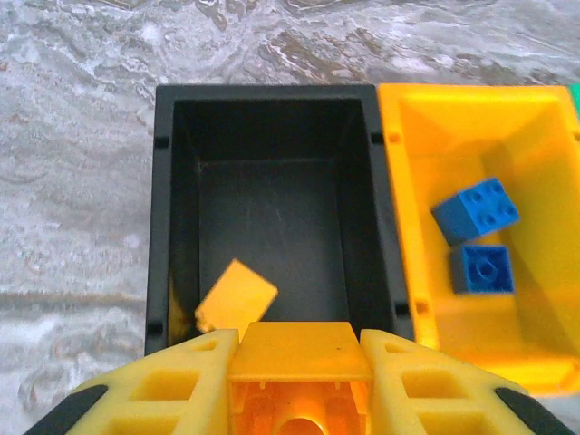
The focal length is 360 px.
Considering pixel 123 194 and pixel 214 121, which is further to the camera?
pixel 123 194

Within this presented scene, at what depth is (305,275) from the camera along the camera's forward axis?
242 millimetres

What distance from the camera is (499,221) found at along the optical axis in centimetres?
22.4

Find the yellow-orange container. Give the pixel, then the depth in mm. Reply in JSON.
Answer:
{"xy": [400, 181], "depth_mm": 184}

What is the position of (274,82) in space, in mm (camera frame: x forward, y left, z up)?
(284, 16, 108)

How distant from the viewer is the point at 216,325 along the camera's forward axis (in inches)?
7.79

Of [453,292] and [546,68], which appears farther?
[546,68]

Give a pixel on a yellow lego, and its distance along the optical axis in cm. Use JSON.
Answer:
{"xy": [299, 355], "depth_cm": 7.3}

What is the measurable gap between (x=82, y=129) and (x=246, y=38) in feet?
0.480

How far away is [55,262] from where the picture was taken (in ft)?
0.759

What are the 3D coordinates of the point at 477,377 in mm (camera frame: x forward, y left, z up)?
(66, -34, -30)

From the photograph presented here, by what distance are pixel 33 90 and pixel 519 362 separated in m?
0.374

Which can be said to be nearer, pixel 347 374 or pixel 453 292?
pixel 347 374

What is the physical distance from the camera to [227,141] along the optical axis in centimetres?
23.1

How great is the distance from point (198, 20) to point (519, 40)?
288 mm

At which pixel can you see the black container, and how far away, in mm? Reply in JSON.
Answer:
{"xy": [263, 93], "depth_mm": 192}

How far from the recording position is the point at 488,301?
0.816 feet

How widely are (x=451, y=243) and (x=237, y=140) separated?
0.165 meters

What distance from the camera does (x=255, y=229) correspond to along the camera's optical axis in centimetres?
24.8

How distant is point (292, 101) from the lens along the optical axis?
0.641 feet
